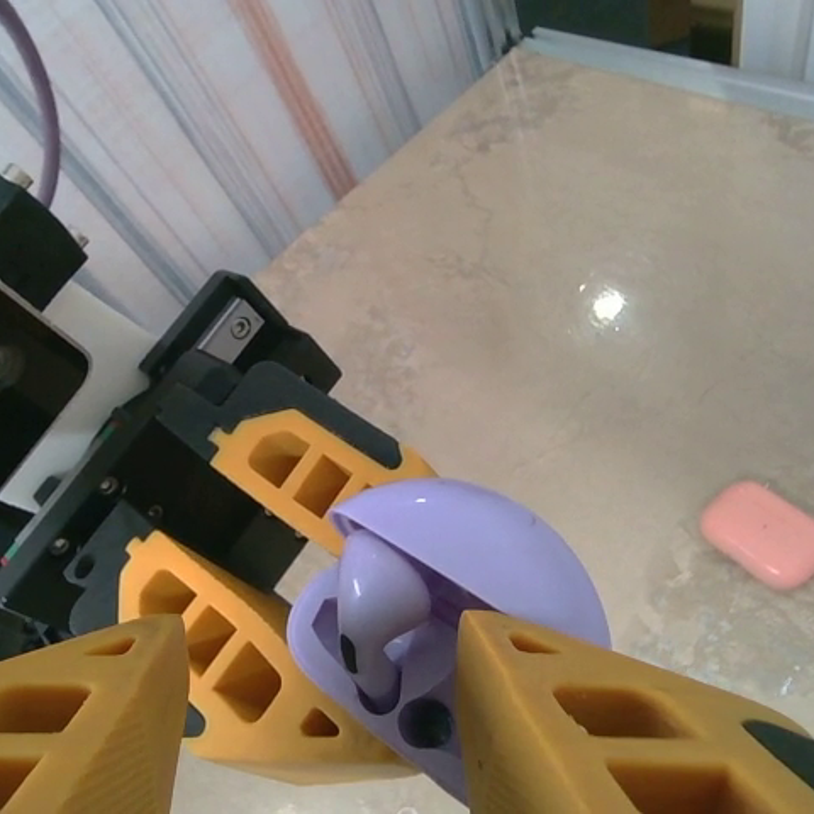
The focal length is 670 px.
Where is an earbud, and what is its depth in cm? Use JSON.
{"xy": [377, 607], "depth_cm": 10.1}
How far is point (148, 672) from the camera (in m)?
0.075
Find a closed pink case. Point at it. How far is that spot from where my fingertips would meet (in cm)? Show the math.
Where the fingertips would meet: pixel (323, 643), depth ≈ 9.4 cm
Closed pink case: pixel (767, 533), depth ≈ 36.9 cm
Ahead = object depth − fingertip depth = 36.9 − 9.4 = 27.5 cm
Right of the fingertips ≈ 24.9 cm
Down from the fingertips ≈ 3.9 cm
Distance = √(ahead² + right² + down²) = √(27.5² + 24.9² + 3.9²) = 37.3 cm
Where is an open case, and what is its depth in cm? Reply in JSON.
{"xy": [509, 560], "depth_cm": 10.2}
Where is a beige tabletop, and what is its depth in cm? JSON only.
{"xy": [628, 204], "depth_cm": 55.7}
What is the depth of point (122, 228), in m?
0.684
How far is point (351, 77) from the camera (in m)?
0.729
